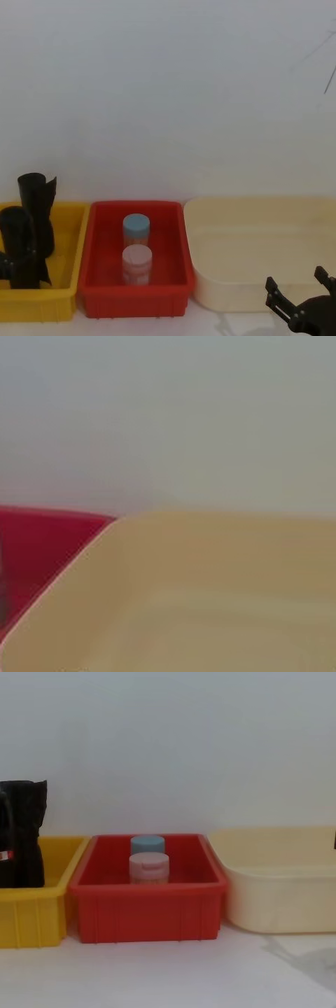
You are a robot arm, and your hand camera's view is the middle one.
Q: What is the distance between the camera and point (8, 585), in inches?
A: Approx. 19.9 inches.
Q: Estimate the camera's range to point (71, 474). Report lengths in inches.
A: Approx. 19.5 inches.
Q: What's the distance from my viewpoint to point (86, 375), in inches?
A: Approx. 18.3 inches.
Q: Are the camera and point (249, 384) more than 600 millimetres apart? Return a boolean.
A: False
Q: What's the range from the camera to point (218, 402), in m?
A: Approx. 0.446 metres.
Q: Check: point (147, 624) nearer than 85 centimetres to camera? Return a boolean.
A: True
